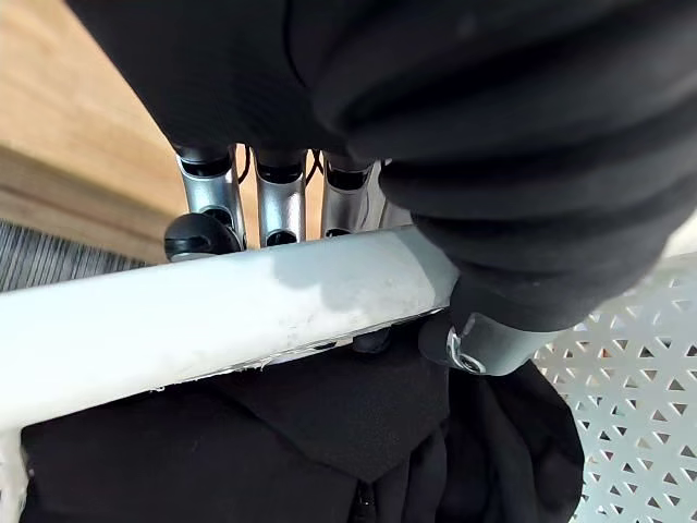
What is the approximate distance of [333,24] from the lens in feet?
0.14

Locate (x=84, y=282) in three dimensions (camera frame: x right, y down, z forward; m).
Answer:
(-0.064, 0.002, 0.077)

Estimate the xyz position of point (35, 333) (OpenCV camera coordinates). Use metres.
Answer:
(-0.068, 0.013, 0.068)

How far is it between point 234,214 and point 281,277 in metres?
0.07

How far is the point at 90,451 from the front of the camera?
9.1 centimetres

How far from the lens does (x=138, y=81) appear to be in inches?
2.53

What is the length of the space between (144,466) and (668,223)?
0.437 ft

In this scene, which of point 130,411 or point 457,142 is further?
point 130,411

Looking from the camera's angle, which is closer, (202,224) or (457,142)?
(457,142)

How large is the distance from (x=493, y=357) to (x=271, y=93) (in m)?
0.08

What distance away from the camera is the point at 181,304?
0.07 meters

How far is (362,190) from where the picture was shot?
13.6 centimetres

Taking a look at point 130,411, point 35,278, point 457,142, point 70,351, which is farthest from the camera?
point 35,278

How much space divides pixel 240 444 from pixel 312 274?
5.9 centimetres

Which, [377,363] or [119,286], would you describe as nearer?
[119,286]

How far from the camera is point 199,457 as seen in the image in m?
0.10

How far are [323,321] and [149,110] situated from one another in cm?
6.4

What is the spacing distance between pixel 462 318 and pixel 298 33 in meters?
0.07

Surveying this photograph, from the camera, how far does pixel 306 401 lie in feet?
0.34

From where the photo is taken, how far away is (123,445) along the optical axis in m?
0.09

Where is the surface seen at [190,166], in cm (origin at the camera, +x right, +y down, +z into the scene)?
(-6.0, -3.8, 11.6)

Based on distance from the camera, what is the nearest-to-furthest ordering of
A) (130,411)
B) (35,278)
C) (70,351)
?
(70,351), (130,411), (35,278)

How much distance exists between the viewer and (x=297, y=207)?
14.0cm
